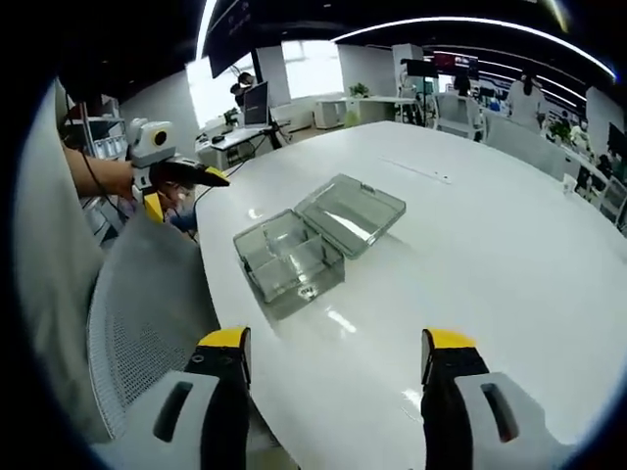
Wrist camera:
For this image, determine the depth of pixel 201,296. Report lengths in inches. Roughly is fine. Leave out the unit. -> 12
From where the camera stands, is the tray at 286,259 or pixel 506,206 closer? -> tray at 286,259
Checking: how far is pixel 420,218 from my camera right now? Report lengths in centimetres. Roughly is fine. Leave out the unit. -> 37
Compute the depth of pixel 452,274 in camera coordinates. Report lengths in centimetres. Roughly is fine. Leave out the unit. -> 26
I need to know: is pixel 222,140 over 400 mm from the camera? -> yes
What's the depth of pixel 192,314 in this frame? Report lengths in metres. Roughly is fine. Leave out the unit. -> 0.26
